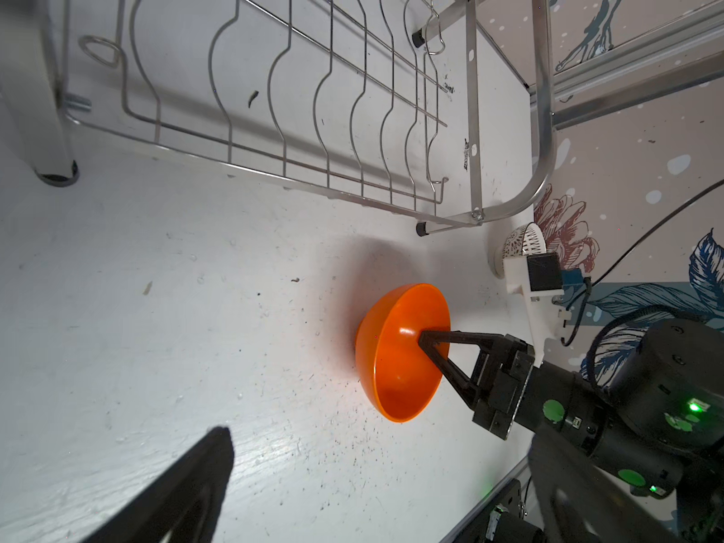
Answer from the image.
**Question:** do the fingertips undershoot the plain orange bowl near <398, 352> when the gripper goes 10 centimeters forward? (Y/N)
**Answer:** Y

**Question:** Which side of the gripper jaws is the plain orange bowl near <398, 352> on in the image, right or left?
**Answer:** right

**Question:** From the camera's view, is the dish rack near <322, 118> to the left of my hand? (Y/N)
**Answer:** Y

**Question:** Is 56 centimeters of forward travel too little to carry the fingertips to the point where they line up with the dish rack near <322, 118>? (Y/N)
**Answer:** N

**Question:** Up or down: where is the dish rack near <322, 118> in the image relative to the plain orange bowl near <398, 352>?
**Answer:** up

